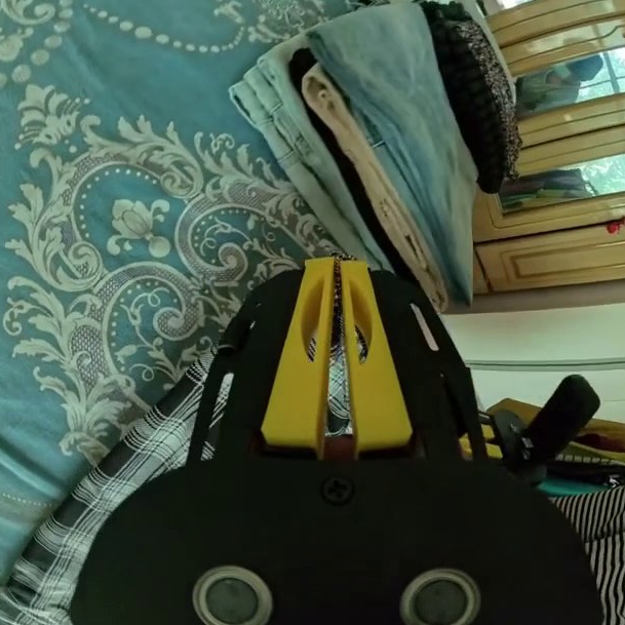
Q: Is pixel (223, 101) at less than 10 cm from the camera?
A: No.
Q: Is pixel (257, 235) at less than 20 cm from the camera?
A: No.
Q: Is pixel (344, 72) at less than 30 cm from the camera?
A: Yes.
